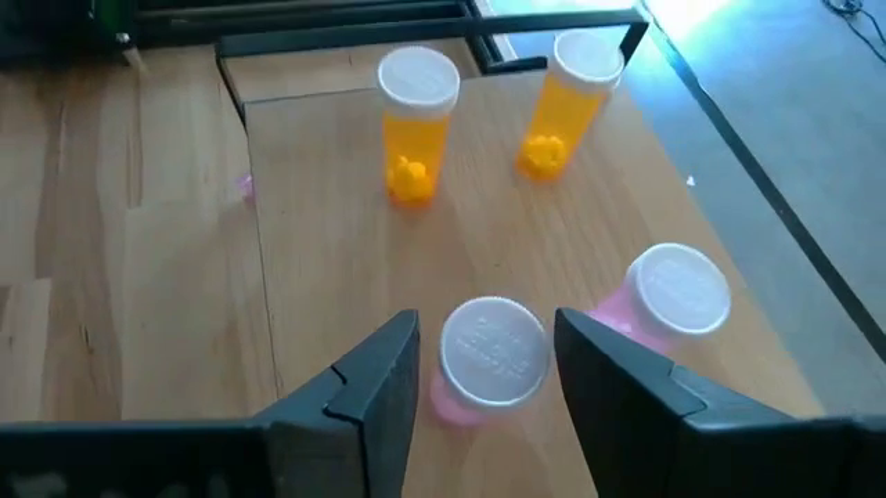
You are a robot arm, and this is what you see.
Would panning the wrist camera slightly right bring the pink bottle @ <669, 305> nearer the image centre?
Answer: yes
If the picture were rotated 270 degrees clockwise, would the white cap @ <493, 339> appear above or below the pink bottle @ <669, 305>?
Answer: below
